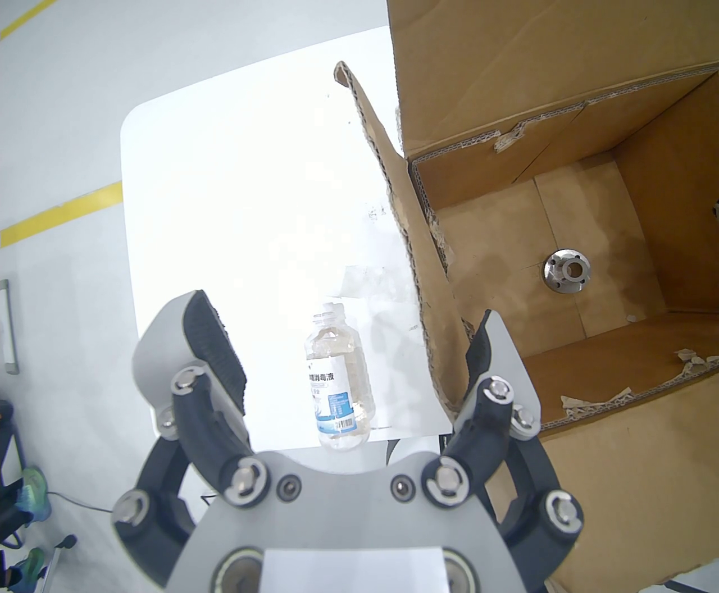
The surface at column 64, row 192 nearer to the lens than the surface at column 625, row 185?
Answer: nope
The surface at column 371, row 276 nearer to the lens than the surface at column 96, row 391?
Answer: yep
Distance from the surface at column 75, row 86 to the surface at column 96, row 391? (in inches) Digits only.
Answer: 58.9
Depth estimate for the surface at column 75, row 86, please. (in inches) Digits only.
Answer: 46.2
